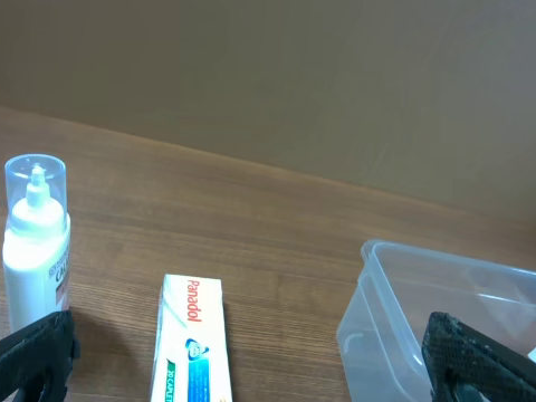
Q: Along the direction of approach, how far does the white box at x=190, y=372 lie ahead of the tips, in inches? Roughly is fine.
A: Roughly 4 inches.
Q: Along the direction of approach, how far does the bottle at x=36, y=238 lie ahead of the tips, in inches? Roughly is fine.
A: Roughly 4 inches.
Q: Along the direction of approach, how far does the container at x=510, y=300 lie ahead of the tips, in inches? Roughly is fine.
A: Roughly 7 inches.
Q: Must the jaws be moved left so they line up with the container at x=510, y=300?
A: No.
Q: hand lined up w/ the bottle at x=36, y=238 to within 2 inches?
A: No.
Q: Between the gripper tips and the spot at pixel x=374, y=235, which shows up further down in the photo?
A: The gripper tips.
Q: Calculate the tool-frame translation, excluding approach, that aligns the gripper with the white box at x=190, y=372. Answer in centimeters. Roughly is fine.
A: 4 centimeters to the left and 13 centimeters down.
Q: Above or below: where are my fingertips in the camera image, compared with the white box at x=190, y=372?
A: Above.
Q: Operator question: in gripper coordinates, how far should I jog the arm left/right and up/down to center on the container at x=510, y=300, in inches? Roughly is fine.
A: 9 inches to the right and 6 inches down.
